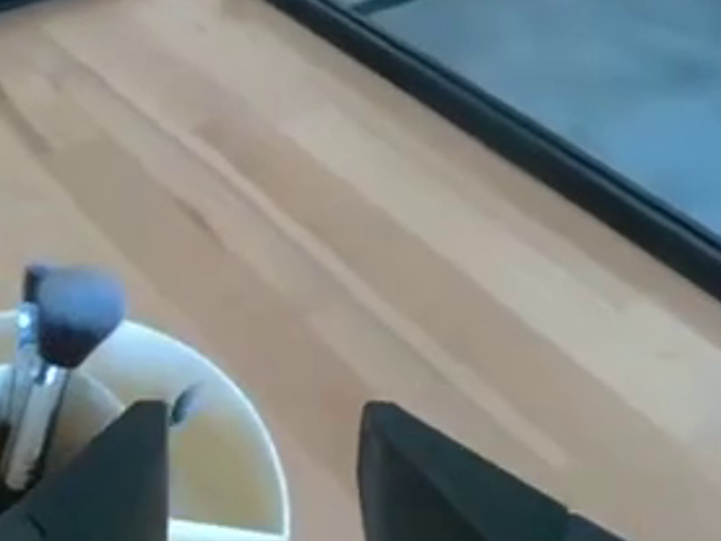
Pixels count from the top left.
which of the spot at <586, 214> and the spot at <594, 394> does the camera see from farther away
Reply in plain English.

Between the spot at <586, 214> and the spot at <594, 394>, the one lying at greater depth is the spot at <586, 214>.

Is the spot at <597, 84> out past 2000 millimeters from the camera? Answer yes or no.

Yes.

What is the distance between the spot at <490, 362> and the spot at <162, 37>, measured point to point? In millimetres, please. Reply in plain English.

As the crow flies, the spot at <490, 362> to the spot at <162, 37> is 335 millimeters.

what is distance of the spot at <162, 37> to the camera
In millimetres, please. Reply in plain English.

From the look of it, the spot at <162, 37> is 593 millimeters from the camera.

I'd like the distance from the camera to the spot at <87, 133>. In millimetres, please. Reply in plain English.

The estimated depth of the spot at <87, 133> from the camera is 500 millimeters.

